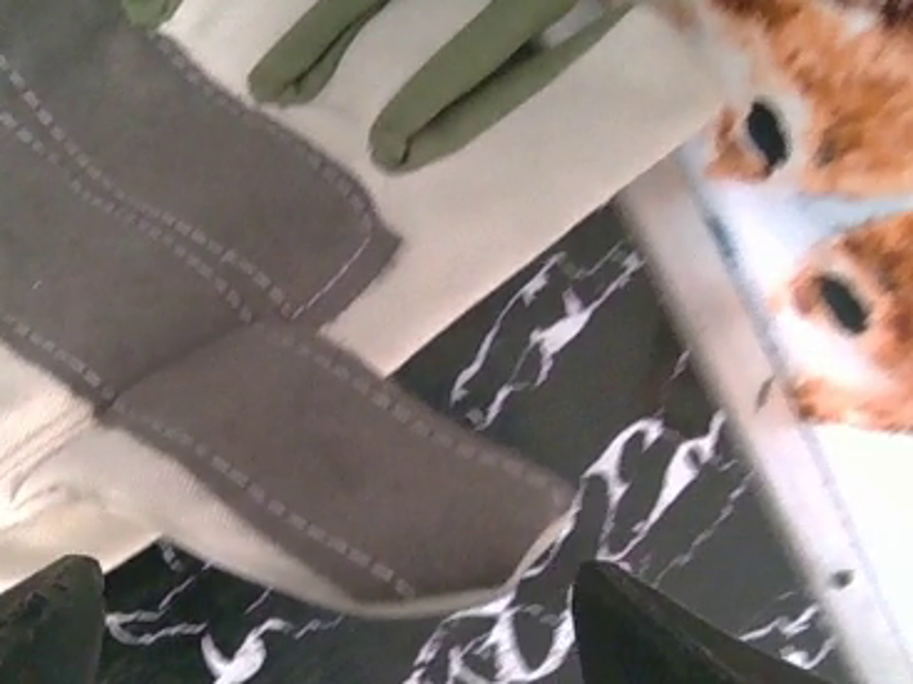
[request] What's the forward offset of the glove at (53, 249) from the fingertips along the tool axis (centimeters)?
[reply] Approximately 6.7 cm
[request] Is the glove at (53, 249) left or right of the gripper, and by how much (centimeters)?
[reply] Left: 5.5 cm
